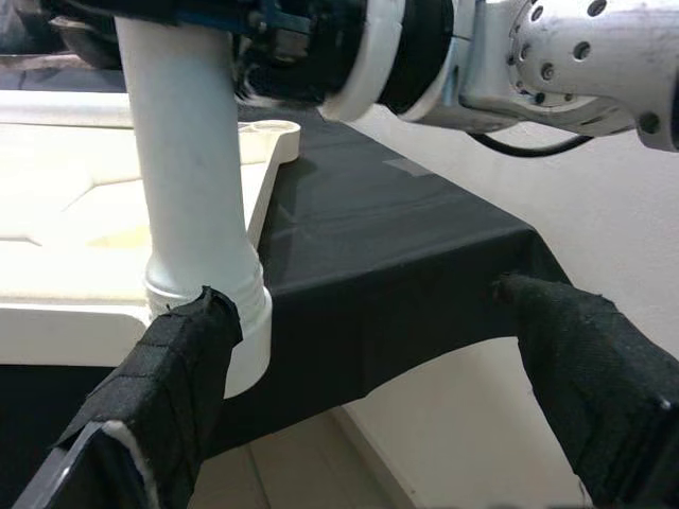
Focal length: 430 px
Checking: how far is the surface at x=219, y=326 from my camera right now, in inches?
Estimated at 3.6 inches.

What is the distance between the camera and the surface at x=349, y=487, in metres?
0.856 metres.

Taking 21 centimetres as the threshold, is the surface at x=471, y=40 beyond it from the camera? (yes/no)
No

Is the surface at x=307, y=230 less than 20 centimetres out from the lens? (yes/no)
No

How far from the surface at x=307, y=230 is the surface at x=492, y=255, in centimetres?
The distance is about 14.9 centimetres.

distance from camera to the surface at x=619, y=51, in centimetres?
12.7 centimetres, roughly.

